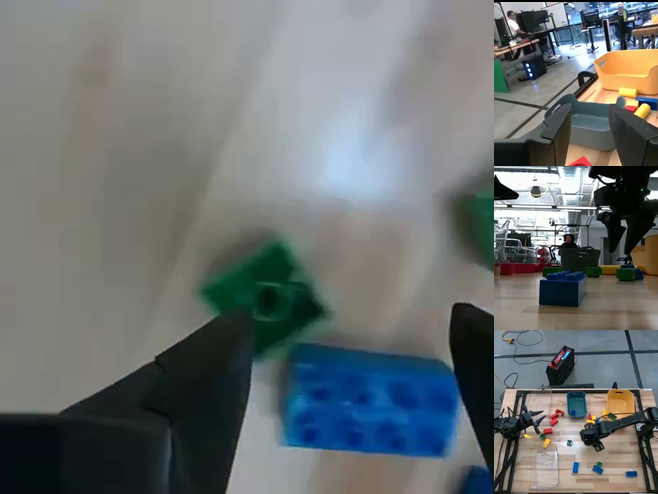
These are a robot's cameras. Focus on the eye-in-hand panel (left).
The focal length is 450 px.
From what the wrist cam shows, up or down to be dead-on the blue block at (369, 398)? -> down
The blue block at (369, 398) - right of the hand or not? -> Yes
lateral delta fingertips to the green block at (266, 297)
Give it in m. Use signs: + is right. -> -0.024
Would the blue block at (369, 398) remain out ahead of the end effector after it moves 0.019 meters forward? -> Yes
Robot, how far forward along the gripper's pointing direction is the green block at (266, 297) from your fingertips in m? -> 0.036
